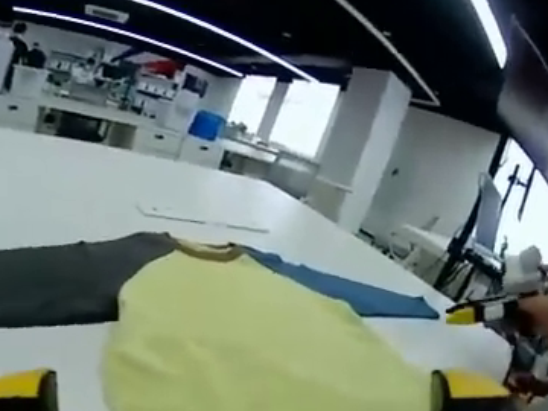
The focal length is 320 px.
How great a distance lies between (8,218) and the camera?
0.32 metres

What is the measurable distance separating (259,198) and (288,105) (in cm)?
595.8

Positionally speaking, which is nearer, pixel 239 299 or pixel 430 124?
pixel 239 299

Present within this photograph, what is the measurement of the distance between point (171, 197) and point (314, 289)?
0.39 m

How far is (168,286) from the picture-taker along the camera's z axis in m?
0.34

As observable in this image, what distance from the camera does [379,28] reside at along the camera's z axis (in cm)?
334.7

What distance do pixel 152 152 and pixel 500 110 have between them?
4818 millimetres

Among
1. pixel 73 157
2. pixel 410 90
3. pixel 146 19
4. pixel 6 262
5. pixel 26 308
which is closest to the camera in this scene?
pixel 26 308

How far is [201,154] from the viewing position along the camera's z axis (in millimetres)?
2684

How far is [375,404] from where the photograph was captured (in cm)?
27.2

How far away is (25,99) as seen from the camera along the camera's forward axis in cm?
164.1

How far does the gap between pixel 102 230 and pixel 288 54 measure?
6062 mm

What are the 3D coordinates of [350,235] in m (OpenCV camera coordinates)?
(0.260, 0.096, 1.057)

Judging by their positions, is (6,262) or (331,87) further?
(331,87)

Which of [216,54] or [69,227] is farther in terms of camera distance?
[216,54]

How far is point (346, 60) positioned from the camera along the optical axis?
16.428ft

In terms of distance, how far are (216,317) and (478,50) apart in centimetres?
411.5

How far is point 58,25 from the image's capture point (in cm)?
485.8

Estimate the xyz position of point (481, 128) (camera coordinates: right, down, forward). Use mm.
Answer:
(3518, -1370, 4482)

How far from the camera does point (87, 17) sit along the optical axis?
4943 millimetres

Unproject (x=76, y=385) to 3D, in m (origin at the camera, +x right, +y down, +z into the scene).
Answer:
(-0.137, 0.125, 0.167)

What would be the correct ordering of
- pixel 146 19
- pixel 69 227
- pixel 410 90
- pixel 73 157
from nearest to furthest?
pixel 69 227, pixel 73 157, pixel 410 90, pixel 146 19

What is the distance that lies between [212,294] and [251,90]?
6.73m
